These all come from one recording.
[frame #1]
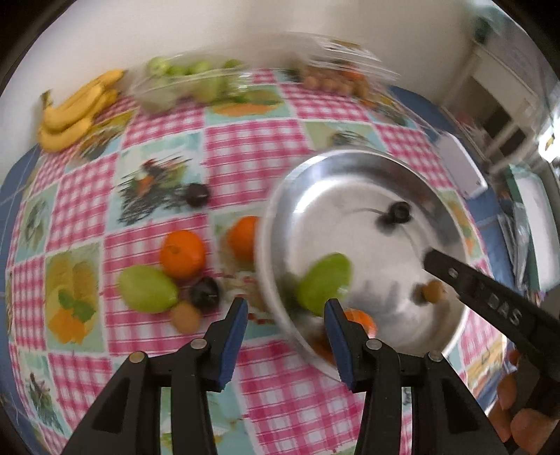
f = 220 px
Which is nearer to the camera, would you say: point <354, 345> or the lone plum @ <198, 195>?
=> Depth-wise, of point <354, 345> and the lone plum @ <198, 195>, the nearer is point <354, 345>.
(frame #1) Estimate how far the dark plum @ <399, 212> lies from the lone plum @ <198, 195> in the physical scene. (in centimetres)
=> The dark plum @ <399, 212> lies at a distance from the lone plum @ <198, 195> of about 20.4 centimeters.
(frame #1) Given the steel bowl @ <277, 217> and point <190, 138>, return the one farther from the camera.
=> Between point <190, 138> and the steel bowl @ <277, 217>, the one that lies farther from the camera is point <190, 138>.
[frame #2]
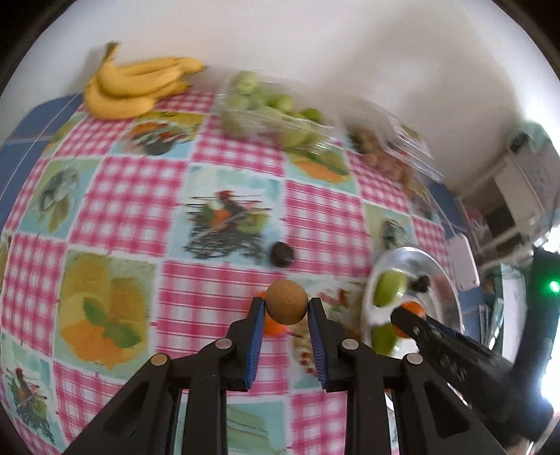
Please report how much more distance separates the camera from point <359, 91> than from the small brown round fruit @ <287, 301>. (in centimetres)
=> The front-to-back separation from the small brown round fruit @ <287, 301> back to point <359, 91> is 21.0 centimeters.
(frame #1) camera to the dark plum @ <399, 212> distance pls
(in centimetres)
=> The distance between the lens and the dark plum @ <399, 212> is 20.6 centimeters.
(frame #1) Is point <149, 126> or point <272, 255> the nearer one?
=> Between point <149, 126> and point <272, 255>, the one closer to the camera is point <272, 255>.
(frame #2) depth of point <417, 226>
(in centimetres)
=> The camera's distance to point <417, 226> comes out to 35.0 centimeters.
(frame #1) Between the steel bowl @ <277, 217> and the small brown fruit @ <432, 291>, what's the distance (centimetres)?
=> distance from the steel bowl @ <277, 217> to the small brown fruit @ <432, 291> is roughly 17.4 centimeters
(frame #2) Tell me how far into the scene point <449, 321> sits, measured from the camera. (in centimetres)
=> The distance from the camera to point <449, 321> is 26.9 centimeters.
